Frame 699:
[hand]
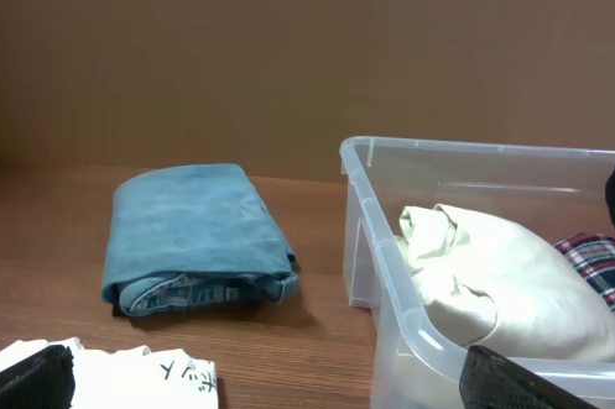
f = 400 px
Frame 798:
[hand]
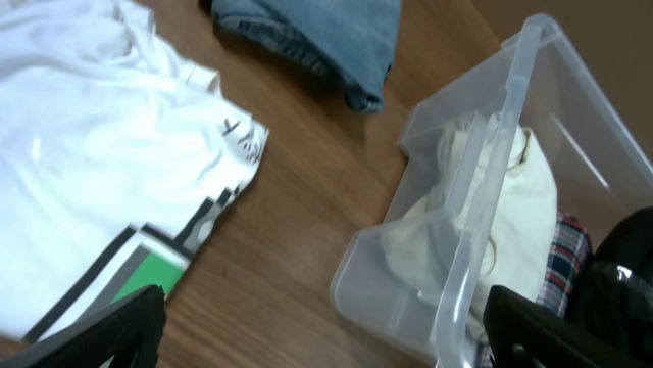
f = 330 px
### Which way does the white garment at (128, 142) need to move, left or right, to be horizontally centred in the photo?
Right.

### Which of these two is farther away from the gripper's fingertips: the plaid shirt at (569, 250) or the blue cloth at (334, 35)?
The plaid shirt.

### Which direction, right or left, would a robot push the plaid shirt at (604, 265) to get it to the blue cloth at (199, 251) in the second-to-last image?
Left.

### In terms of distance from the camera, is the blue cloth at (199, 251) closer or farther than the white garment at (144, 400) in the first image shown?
Farther.

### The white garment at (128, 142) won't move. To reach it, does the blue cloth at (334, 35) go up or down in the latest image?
Down.

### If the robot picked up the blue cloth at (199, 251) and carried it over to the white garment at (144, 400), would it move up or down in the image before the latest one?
Down.

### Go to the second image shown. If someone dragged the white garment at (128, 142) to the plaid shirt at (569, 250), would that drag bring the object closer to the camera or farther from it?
Farther.

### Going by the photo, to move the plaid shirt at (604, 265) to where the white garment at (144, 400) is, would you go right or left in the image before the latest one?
Left.

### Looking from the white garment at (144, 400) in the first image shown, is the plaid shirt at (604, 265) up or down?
Up.

